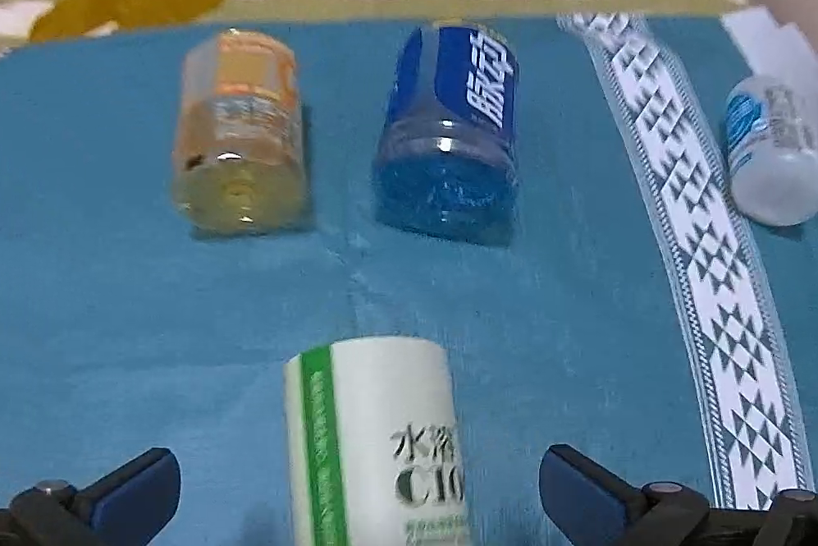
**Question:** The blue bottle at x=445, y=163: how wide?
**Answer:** 55 mm.

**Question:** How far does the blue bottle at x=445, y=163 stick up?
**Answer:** 63 mm.

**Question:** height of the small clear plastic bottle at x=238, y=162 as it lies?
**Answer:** 58 mm.

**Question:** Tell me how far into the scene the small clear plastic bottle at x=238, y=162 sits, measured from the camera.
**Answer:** 237 mm.

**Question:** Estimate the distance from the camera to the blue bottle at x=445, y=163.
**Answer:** 245 mm.

